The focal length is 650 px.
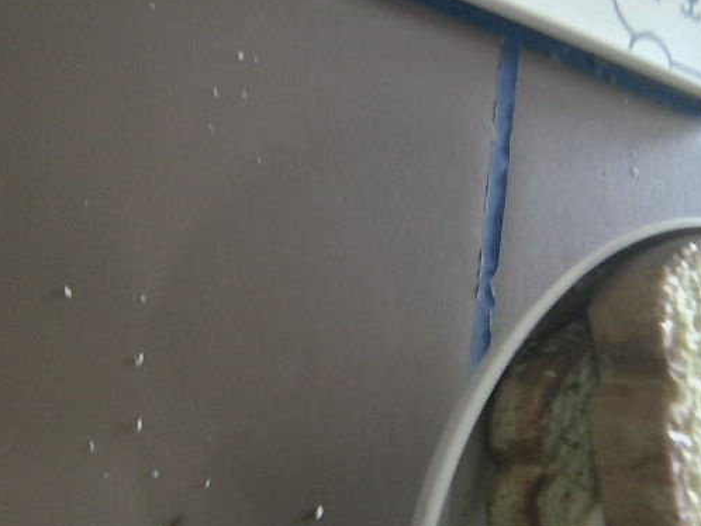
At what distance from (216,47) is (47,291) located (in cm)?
9.4

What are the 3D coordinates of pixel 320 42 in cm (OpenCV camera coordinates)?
(-1.1, -7.8, 23.3)

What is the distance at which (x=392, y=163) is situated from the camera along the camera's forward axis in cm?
24.4

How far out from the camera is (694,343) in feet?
0.494

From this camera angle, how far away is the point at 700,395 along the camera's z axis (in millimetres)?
146

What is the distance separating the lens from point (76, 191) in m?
0.193

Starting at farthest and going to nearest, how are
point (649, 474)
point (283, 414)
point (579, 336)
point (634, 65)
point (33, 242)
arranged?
point (634, 65), point (283, 414), point (33, 242), point (579, 336), point (649, 474)

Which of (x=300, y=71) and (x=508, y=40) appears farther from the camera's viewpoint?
(x=508, y=40)

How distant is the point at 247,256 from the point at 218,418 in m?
0.053

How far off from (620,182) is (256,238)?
0.177 m

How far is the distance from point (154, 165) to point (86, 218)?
0.026m

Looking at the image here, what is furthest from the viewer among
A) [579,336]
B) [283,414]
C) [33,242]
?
[283,414]

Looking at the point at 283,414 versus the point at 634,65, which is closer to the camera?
the point at 283,414

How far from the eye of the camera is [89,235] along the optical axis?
0.194 metres

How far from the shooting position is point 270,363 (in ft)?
0.714

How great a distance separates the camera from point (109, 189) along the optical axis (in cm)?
19.8

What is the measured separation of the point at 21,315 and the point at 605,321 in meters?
0.157

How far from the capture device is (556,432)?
0.157m

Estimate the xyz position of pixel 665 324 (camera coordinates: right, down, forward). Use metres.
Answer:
(0.072, 0.014, 0.149)

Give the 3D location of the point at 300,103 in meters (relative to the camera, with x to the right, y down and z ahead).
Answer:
(-0.017, -0.055, 0.228)

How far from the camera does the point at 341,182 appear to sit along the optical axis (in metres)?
0.234

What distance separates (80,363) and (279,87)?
0.110 meters

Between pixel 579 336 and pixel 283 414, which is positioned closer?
pixel 579 336
